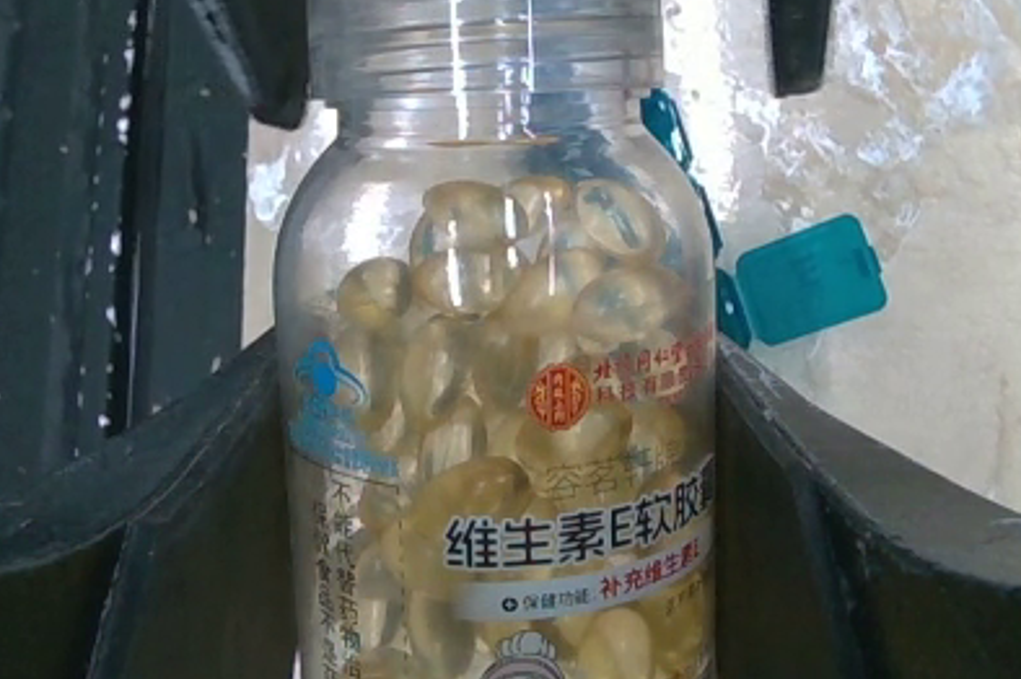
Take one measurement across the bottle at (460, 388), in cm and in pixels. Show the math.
Physical size ~ 4.6 cm
Opposite edges: (283, 388), (711, 388)
Apparent size = 711 - 283 = 428 px
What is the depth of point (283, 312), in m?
0.113
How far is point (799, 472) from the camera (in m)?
0.091
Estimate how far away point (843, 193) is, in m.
0.328
